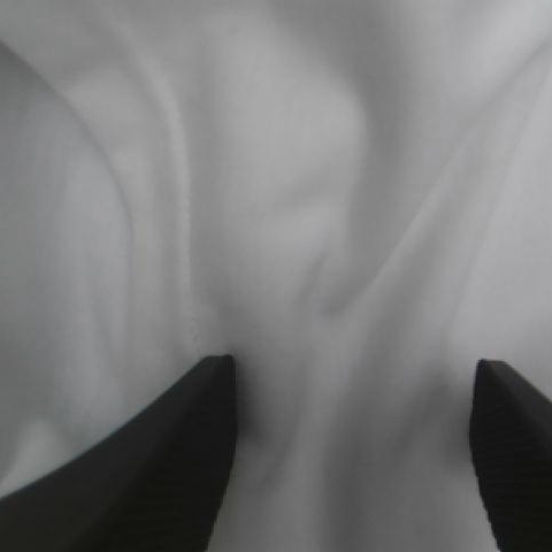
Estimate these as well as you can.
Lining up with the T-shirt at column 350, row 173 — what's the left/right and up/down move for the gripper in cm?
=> left 0.1 cm, then up 4.6 cm
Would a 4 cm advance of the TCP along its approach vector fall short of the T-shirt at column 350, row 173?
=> no
